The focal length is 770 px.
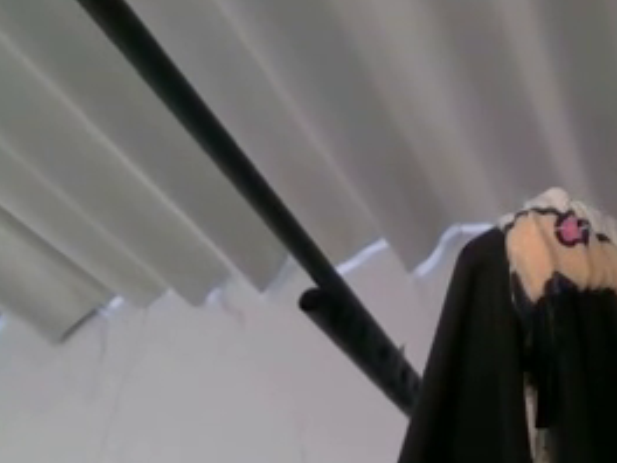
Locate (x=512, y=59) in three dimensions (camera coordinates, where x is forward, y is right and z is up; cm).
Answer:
(119.6, 33.1, 27.7)

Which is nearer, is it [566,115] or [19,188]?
[566,115]

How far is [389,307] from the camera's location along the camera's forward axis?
1565mm

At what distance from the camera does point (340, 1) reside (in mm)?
1177

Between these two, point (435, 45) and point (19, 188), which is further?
point (19, 188)

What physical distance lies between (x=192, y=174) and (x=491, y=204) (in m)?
0.578

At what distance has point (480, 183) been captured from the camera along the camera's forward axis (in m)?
1.419

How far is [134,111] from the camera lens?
1412 mm

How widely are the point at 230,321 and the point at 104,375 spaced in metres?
0.325

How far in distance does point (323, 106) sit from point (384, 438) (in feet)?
1.997

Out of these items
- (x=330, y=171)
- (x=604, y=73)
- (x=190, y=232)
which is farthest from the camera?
(x=190, y=232)

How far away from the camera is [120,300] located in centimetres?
192.3

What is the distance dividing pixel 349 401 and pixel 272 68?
2.094 ft

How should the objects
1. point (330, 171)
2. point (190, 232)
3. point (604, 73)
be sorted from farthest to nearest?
point (190, 232) → point (330, 171) → point (604, 73)

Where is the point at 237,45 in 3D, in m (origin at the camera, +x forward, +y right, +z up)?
(1.270, -0.105, 0.295)

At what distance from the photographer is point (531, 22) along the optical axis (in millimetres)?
1099

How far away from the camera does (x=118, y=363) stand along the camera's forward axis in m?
1.816

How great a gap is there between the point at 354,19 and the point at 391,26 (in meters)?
0.059

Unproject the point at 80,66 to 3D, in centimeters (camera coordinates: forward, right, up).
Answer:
(134.0, -35.9, 26.6)

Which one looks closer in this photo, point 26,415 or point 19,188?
point 19,188

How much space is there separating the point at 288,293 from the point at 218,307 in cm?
17.7

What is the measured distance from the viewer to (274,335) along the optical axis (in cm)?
164.5

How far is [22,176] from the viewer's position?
158.1cm
